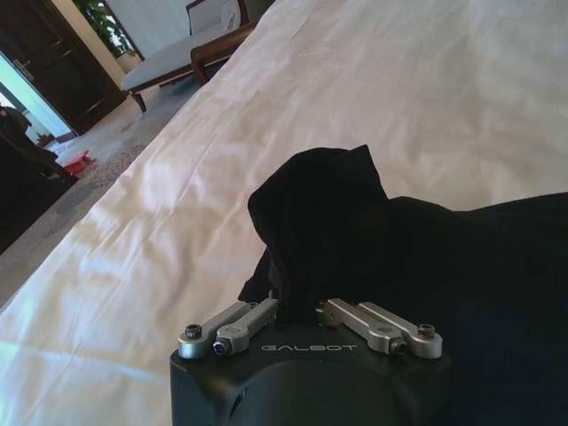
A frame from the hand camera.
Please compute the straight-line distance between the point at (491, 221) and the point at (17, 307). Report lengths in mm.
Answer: Looks like 625 mm.
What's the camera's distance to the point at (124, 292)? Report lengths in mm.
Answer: It's about 410 mm away.
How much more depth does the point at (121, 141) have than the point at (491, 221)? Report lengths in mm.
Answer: 3085 mm.
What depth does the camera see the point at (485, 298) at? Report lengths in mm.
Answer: Roughly 216 mm.
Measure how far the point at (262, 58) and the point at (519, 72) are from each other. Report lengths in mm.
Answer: Estimated: 601 mm.
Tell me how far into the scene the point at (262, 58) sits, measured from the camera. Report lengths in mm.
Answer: Depth: 853 mm.
